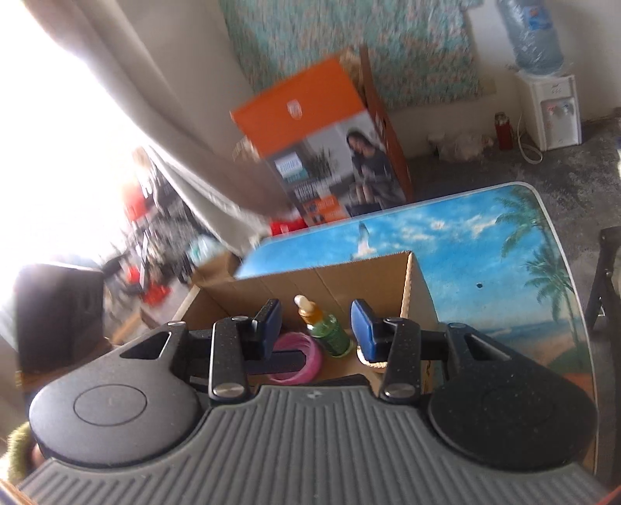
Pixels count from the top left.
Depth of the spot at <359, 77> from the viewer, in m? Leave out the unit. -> 0.873
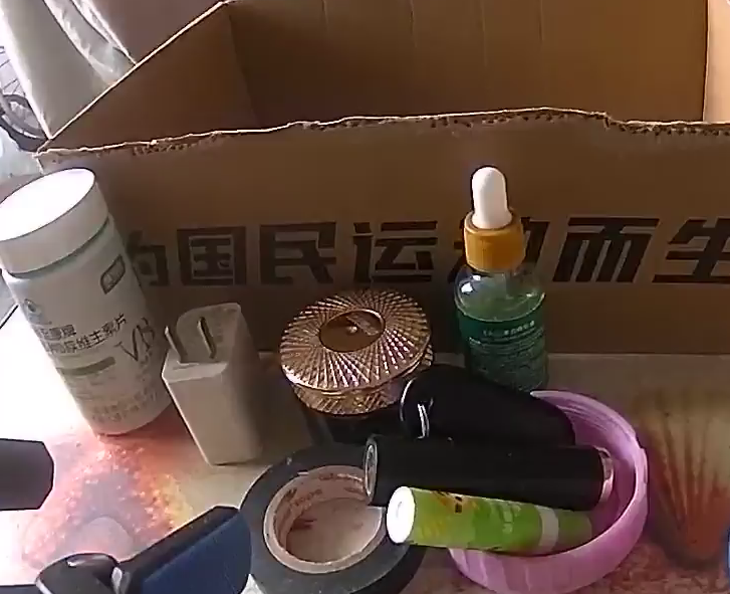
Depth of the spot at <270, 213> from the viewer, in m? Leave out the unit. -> 0.301
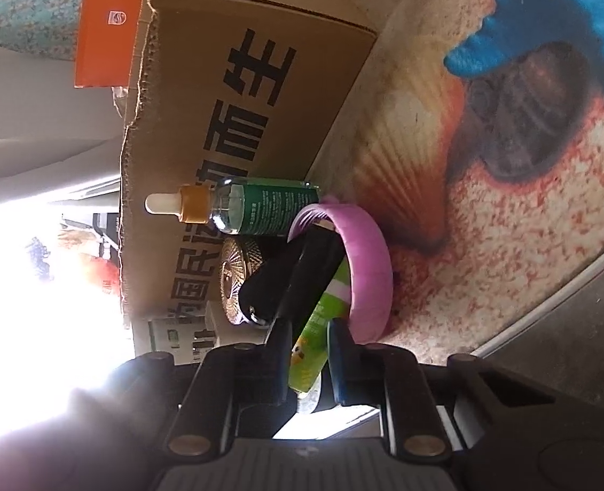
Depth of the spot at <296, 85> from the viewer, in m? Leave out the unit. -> 0.194
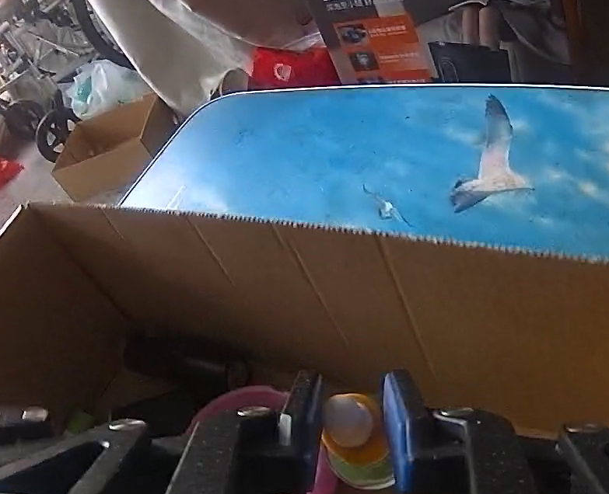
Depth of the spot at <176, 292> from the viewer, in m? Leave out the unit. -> 0.270
